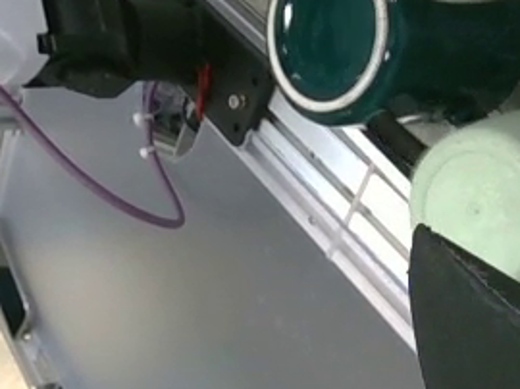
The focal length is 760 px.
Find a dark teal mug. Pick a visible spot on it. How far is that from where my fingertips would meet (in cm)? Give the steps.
Where the fingertips would meet: pixel (195, 246), depth ≈ 14.9 cm
Dark teal mug: pixel (359, 49), depth ≈ 30.1 cm
Forward = object depth - fingertip depth = 30.1 - 14.9 = 15.2 cm
Right of the fingertips ≈ 5.9 cm
Down from the fingertips ≈ -5.9 cm
Straight-line distance = √(forward² + right² + down²) = √(15.2² + 5.9² + (-5.9)²) = 17.3 cm
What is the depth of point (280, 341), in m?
0.547
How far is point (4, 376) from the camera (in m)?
1.410
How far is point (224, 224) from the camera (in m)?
0.591
